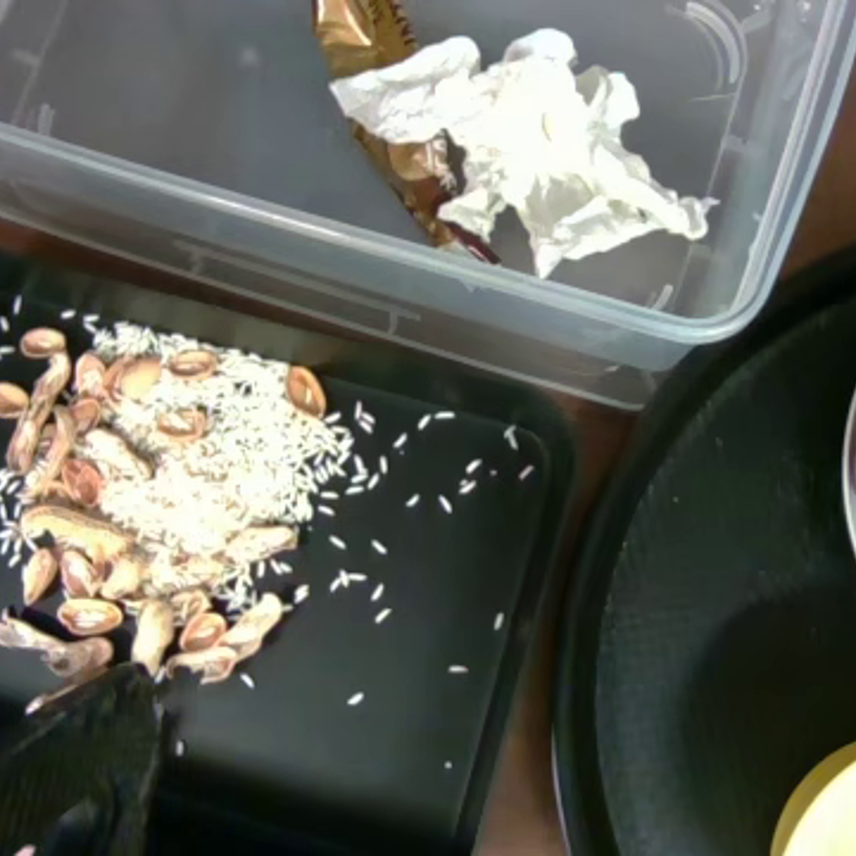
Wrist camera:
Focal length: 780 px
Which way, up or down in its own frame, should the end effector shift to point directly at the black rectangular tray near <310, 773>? It's down in the gripper's frame.
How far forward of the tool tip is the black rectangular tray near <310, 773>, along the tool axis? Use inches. 4.9in from the fingertips.
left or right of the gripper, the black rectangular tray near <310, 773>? The black rectangular tray near <310, 773>? left.
